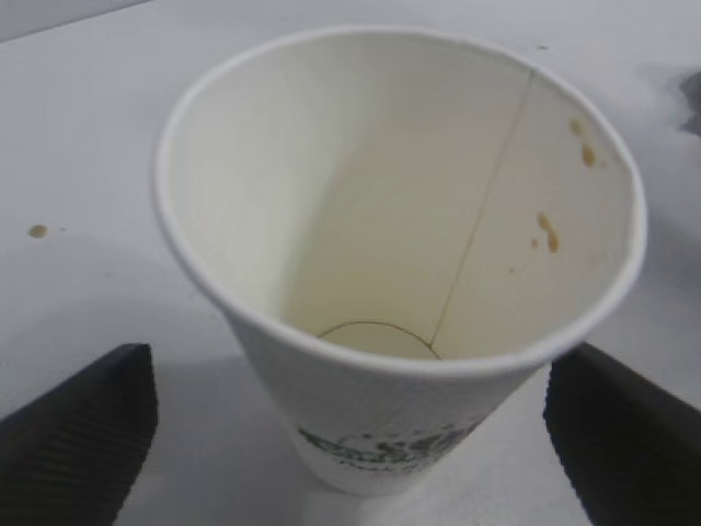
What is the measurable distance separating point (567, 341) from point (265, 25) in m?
0.346

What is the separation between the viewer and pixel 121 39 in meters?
0.355

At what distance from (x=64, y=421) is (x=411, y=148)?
93mm

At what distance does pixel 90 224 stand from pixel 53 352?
0.066 metres

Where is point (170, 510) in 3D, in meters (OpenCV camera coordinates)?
(-0.060, 0.083, 0.181)

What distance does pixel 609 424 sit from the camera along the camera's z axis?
0.327 ft

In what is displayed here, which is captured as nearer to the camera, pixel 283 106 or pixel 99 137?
pixel 283 106

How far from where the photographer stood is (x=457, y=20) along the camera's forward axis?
1.298ft

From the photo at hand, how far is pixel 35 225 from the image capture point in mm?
256

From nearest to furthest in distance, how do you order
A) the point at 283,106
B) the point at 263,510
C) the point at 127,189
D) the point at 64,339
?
the point at 283,106, the point at 263,510, the point at 64,339, the point at 127,189

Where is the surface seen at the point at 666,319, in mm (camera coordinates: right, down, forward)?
(129, 30, 238)

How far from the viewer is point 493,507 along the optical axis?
0.611 feet

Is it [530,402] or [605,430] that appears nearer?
[605,430]

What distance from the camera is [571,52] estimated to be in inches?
14.73

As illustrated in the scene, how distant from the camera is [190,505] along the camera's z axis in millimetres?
182

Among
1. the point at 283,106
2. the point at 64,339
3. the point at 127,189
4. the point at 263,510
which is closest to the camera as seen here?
the point at 283,106

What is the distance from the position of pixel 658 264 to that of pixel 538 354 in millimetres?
209

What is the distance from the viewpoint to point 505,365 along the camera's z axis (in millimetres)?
79

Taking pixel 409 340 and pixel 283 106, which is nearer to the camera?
pixel 283 106

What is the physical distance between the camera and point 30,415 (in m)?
0.088

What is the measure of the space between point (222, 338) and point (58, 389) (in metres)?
0.126

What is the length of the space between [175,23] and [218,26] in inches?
1.10

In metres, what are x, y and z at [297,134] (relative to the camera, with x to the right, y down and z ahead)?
(-0.014, -0.026, 0.128)
